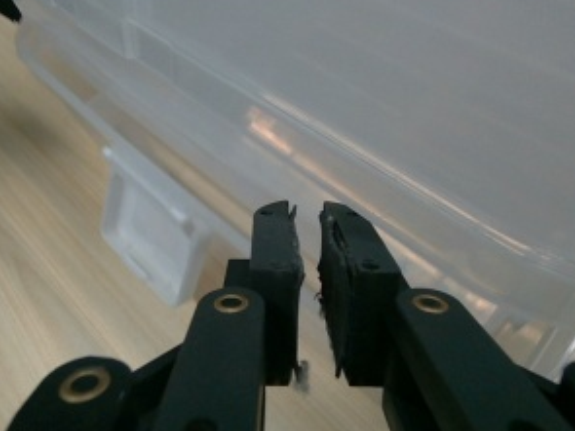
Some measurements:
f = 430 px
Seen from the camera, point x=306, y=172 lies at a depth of 0.301 m.
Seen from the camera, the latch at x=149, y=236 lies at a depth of 0.213 m.
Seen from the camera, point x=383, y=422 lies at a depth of 0.217 m.
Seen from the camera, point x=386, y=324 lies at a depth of 0.080 m.
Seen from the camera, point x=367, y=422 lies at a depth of 0.217 m.
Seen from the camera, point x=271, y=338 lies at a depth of 0.082 m.
